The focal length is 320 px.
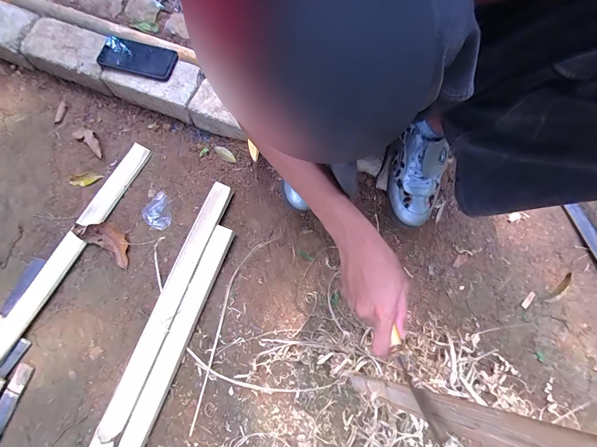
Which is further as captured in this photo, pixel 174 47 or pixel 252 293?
pixel 174 47

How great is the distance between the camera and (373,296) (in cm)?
36.6

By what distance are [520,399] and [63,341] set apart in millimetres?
848

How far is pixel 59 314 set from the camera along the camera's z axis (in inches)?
24.45

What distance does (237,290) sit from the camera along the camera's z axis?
62.3cm

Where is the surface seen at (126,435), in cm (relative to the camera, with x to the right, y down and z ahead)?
(-29.2, 36.1, 53.8)

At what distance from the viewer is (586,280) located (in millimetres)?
642

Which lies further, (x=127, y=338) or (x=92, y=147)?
(x=92, y=147)

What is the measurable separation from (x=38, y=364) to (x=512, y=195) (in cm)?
83.5

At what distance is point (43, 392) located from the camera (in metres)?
0.579

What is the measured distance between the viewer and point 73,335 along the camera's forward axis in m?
0.610

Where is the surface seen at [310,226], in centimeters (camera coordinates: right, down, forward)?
(2.5, 0.7, 66.3)

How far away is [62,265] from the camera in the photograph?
2.078 ft

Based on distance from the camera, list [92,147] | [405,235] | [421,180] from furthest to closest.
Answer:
1. [92,147]
2. [405,235]
3. [421,180]

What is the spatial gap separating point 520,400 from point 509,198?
1.302ft

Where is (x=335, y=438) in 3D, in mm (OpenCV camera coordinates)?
(63, 368, 541)

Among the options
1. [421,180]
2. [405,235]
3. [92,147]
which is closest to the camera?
[421,180]

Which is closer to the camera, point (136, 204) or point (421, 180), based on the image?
point (421, 180)

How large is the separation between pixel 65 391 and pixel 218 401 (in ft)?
0.926

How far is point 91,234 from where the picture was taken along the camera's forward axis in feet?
2.102

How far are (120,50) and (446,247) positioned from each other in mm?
817

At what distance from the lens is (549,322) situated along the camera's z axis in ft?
2.017

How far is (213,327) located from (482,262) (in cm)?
55.3
